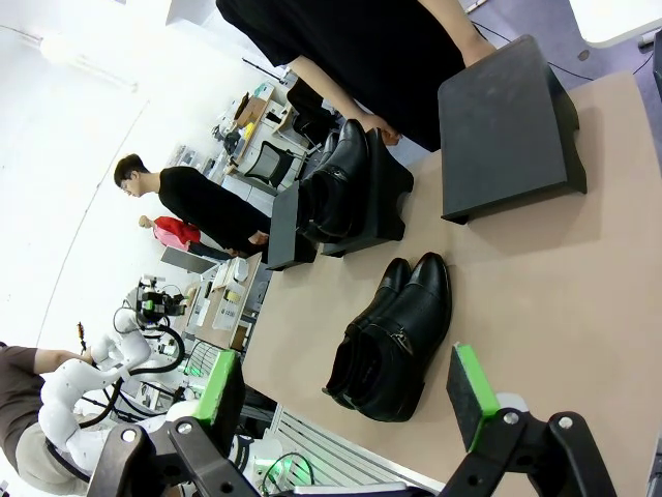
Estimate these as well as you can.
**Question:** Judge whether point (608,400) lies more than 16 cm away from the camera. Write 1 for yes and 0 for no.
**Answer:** 1

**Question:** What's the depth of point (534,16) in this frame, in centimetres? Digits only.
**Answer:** 175.1

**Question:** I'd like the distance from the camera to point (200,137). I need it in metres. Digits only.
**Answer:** 5.590

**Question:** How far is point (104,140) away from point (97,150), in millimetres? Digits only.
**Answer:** 196

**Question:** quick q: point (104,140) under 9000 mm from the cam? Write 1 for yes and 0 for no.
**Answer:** 1

